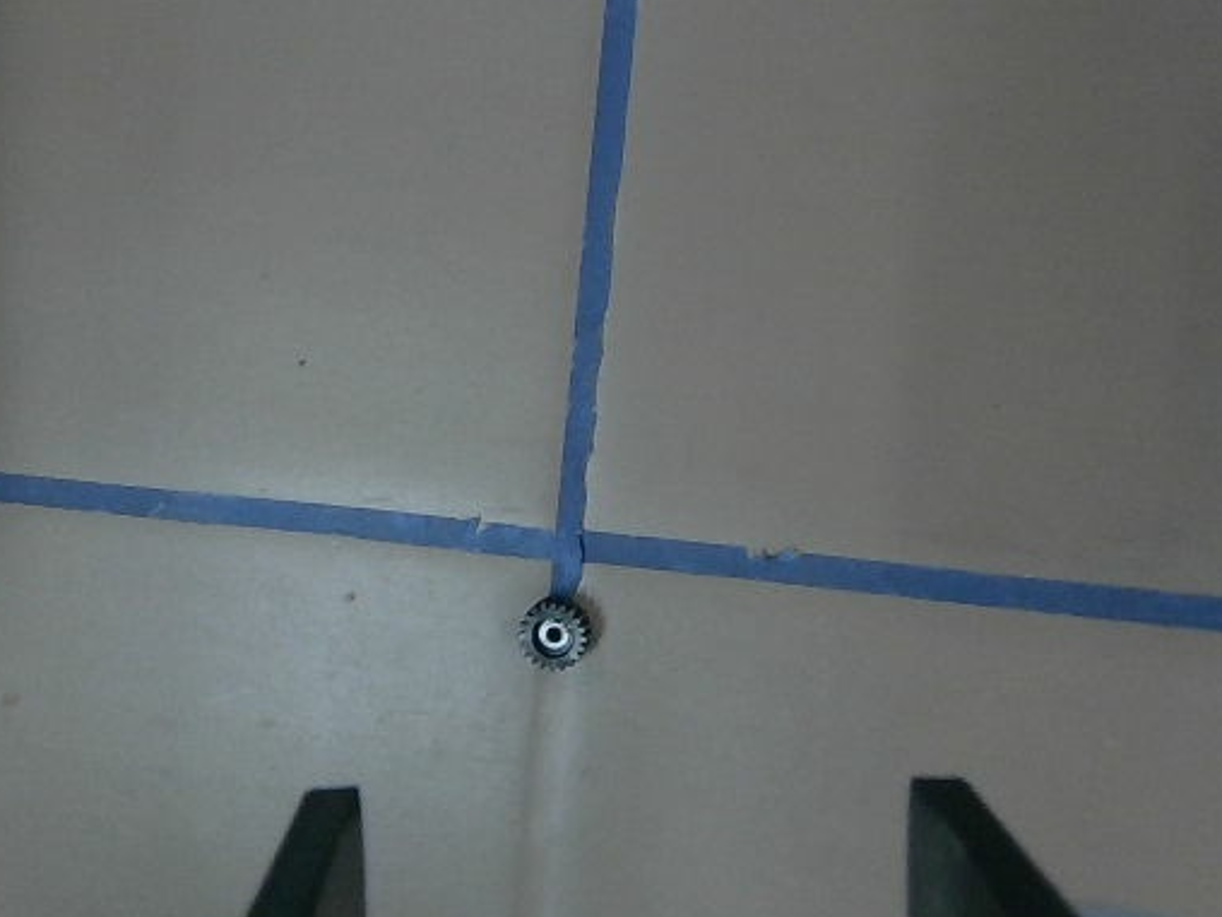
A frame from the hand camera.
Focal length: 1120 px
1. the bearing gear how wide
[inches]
0.9 inches
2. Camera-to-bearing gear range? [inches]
13.7 inches
